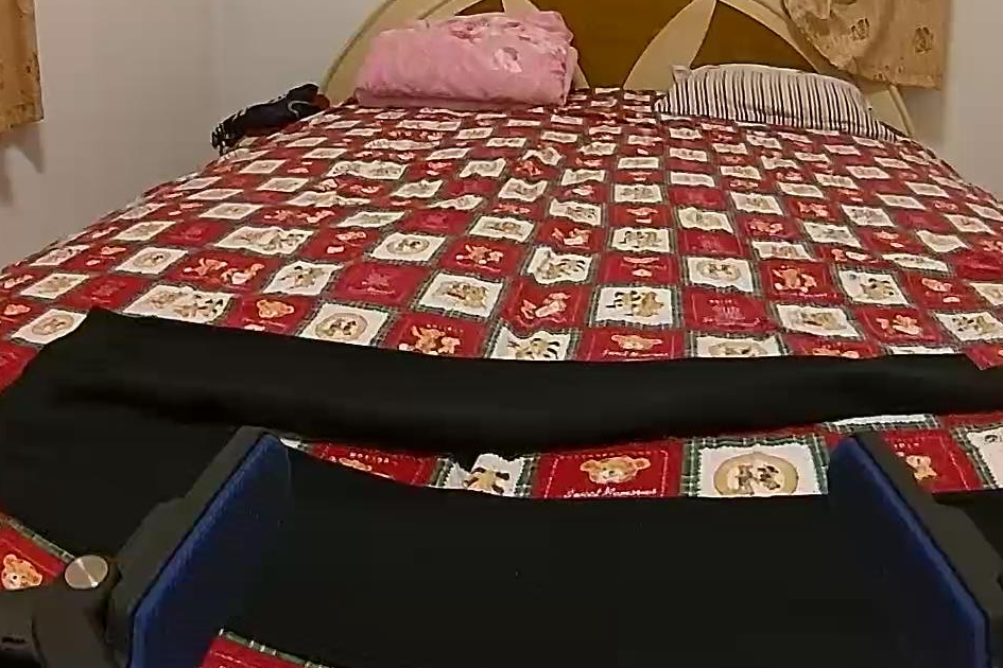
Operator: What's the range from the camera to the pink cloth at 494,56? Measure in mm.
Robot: 1635 mm.
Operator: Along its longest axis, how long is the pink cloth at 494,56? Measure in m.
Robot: 0.571 m.
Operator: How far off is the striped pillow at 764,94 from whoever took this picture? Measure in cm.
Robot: 158.6 cm.
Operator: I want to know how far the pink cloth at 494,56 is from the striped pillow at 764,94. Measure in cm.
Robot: 70.4 cm.
